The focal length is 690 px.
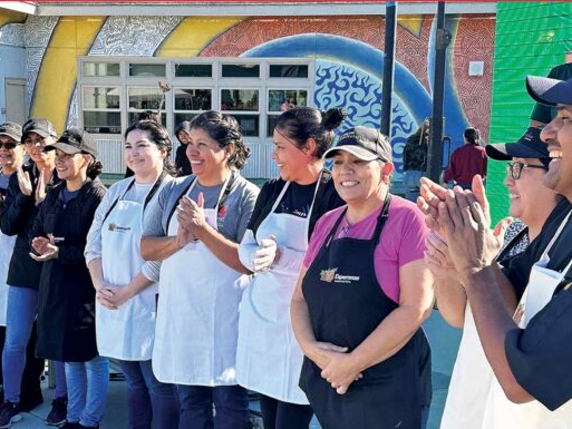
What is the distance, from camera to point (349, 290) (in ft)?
8.21

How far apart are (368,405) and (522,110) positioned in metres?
4.60

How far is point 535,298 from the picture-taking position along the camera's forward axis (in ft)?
5.49

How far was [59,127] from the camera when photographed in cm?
1897

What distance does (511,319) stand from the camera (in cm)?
158

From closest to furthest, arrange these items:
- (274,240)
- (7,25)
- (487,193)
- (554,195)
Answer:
(554,195) → (274,240) → (487,193) → (7,25)

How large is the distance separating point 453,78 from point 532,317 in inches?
682

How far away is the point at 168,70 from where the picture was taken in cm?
1885

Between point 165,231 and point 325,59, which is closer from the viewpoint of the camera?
point 165,231

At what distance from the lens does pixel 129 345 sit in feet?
11.9

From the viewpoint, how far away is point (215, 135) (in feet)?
11.1

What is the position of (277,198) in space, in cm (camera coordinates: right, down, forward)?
(-4, -7, 312)

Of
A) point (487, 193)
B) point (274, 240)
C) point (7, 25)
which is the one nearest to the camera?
point (274, 240)

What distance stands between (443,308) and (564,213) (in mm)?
436

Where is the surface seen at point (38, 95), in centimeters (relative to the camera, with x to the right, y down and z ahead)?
(-695, -336, 1903)

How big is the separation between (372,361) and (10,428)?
9.24 feet

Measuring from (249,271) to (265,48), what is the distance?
1599cm

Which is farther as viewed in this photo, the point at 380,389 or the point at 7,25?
the point at 7,25

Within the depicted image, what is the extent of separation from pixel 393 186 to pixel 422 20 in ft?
14.4

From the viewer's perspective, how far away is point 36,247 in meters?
3.90

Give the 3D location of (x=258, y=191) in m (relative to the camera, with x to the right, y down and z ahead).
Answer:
(-0.14, -0.12, 3.45)

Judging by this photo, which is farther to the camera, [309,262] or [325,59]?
[325,59]

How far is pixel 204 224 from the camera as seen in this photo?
318 centimetres
